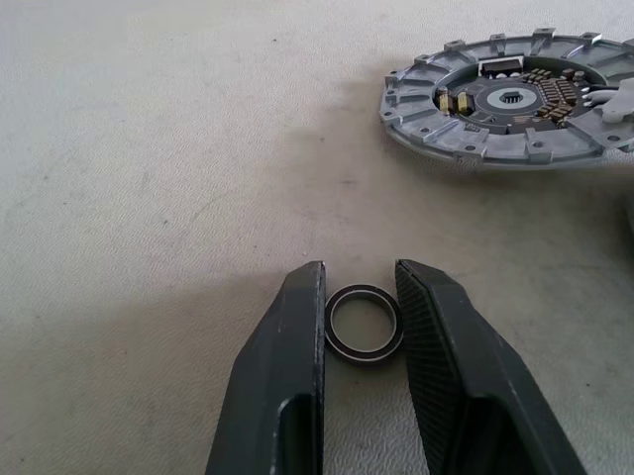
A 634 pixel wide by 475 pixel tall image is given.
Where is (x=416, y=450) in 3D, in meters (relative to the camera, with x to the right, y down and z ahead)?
(0.020, 0.042, 0.078)

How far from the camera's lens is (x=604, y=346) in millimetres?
91

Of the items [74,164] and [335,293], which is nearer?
[335,293]

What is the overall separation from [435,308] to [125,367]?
0.070m

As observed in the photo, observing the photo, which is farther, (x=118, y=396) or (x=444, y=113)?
(x=444, y=113)

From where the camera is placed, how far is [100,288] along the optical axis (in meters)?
0.103

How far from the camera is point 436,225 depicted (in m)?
0.115

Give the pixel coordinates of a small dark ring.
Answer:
(366, 324)

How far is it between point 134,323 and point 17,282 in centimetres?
3.9

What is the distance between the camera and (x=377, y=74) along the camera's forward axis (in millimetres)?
164

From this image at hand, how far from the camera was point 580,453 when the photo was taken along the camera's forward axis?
0.076m

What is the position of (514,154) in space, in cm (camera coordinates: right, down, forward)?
(5.2, -2.3, 10.2)

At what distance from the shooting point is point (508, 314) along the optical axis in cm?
9.6

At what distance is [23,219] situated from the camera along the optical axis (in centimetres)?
12.0

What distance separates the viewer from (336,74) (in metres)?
0.166

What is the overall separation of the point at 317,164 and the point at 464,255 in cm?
5.6

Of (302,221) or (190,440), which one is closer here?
(190,440)
